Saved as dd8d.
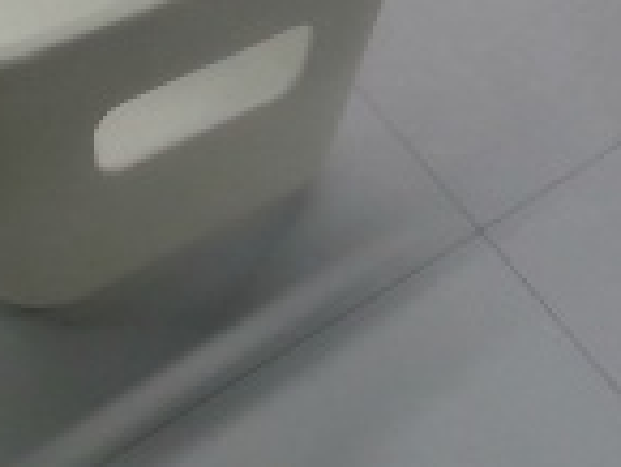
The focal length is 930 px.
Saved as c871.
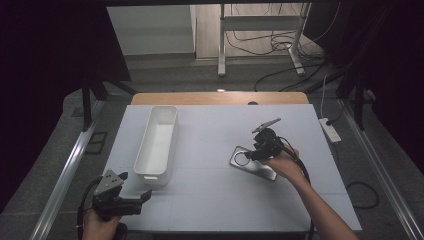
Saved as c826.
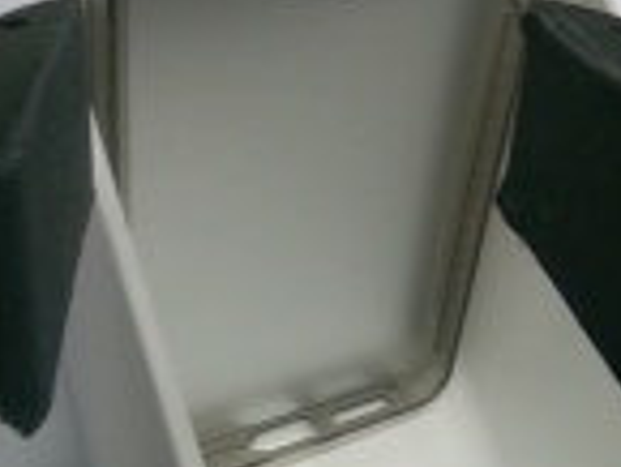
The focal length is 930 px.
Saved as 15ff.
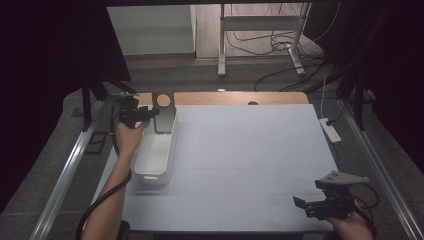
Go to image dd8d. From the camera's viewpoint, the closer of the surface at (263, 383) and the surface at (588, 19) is the surface at (263, 383).
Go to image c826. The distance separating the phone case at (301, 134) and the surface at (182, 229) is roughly 2.7 centimeters.
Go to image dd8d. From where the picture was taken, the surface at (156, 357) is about 19.5 centimeters away.
